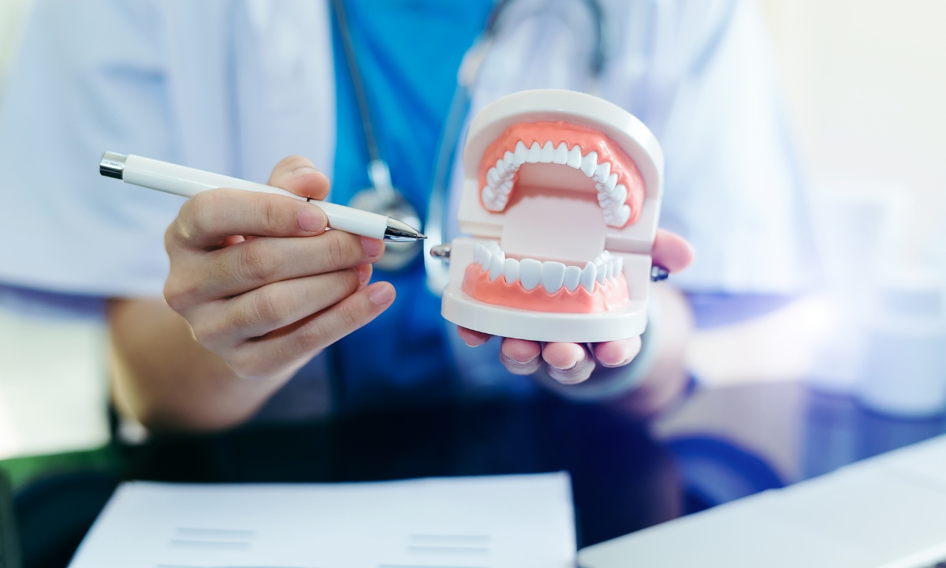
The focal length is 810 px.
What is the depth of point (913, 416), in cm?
50.2
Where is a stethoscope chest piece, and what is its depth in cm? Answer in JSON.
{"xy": [389, 208], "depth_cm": 47.1}
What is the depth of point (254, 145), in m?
0.510
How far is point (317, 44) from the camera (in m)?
0.492
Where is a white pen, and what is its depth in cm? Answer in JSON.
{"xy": [214, 180], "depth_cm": 31.4}
